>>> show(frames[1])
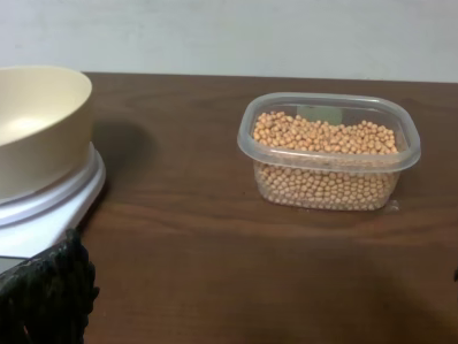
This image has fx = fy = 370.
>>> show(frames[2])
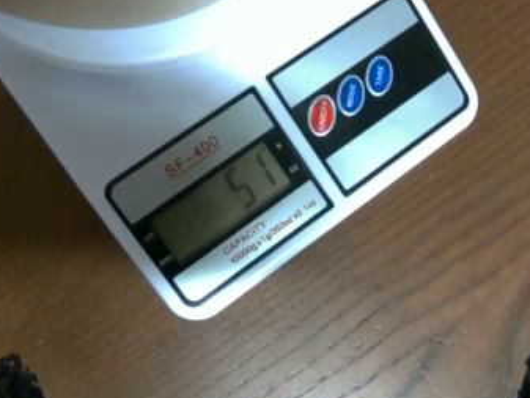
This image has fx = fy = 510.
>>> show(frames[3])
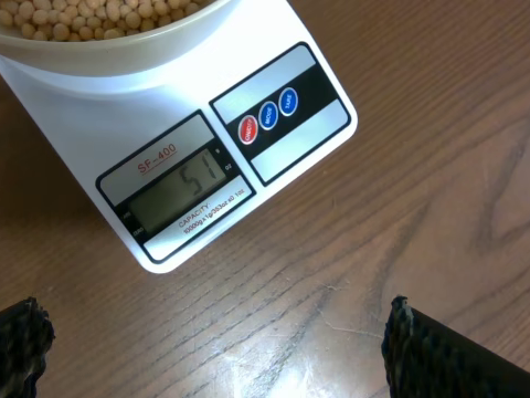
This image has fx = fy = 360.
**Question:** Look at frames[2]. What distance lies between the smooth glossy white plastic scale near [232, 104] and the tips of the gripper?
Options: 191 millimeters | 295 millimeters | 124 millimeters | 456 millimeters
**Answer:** 124 millimeters

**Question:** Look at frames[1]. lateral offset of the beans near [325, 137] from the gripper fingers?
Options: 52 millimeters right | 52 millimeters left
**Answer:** 52 millimeters right

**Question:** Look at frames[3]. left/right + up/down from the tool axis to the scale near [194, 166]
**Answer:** 13 millimeters left, 3 millimeters up

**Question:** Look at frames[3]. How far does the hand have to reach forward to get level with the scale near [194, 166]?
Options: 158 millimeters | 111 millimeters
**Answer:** 111 millimeters

